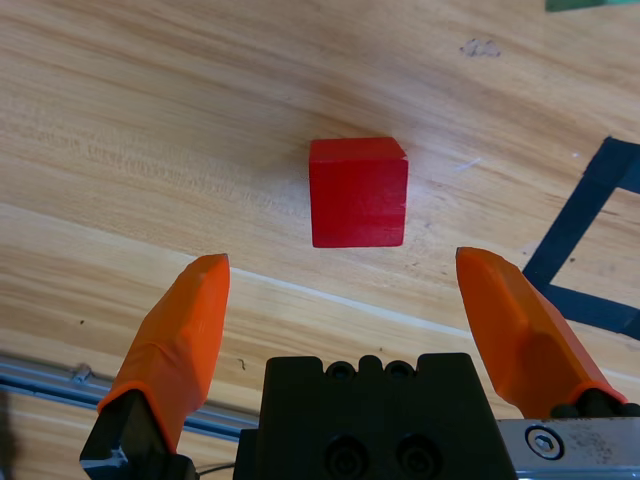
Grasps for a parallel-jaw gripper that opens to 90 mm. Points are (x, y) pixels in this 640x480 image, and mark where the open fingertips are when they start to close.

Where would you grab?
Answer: [[290, 182], [418, 180]]

